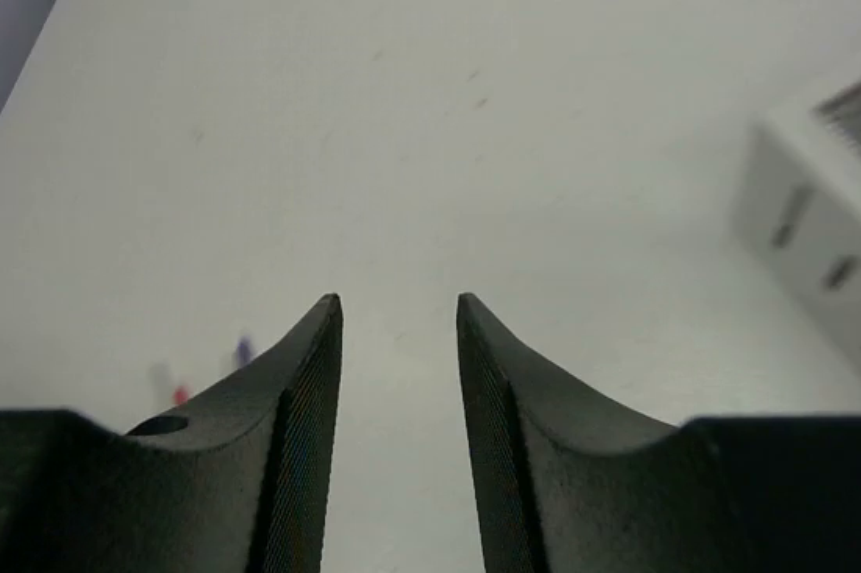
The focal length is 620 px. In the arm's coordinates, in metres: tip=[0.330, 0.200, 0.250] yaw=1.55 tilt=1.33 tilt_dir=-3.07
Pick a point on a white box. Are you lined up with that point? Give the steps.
White box: at (816, 227)
Going straight down, the gripper lands at: (557, 416)
Offset right in the picture ≈ 0.130 m
Offset up in the picture ≈ 0.061 m
Picture right, in the arm's axes = (cos(yaw), sin(yaw)) = (cos(1.55), sin(1.55)) = (0.021, 1.000)
Picture up, in the arm's axes = (-sin(yaw), cos(yaw)) = (-1.000, 0.021)
Move = offset right × picture right + offset up × picture up = 0.130 × (0.021, 1.000) + 0.061 × (-1.000, 0.021) = (-0.058, 0.131) m
Target = tip + move = (0.330, 0.200) + (-0.058, 0.131) = (0.272, 0.331) m
Distance to move = √((-0.058)² + 0.131²) = 0.143 m
Lined up (within 0.02 m)? 0.143 ≥ 0.02, so no
